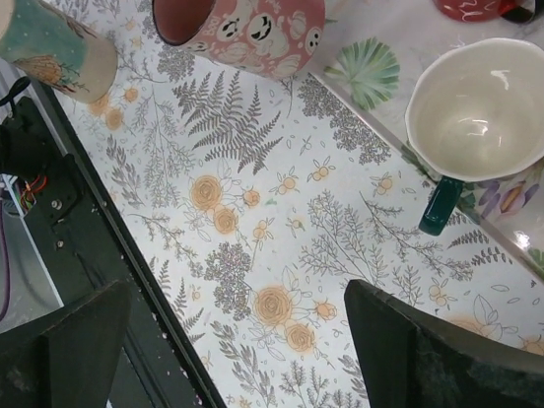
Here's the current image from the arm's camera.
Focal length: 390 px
- To drag a selection box from the center of the cream-and-teal mug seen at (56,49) to the center of the handle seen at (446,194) in top-origin pixel coordinates, would the y displacement be positive or negative?
= positive
- From the camera's view, can you rule out the cream-and-teal mug being to the left of the handle?
= no
- If the wrist camera rolled 180 degrees about its lens axis, on which side of the cream-and-teal mug would the handle appear, left or right?
= left
- Does the cream-and-teal mug fall short of being as close to the camera as the handle?
= yes
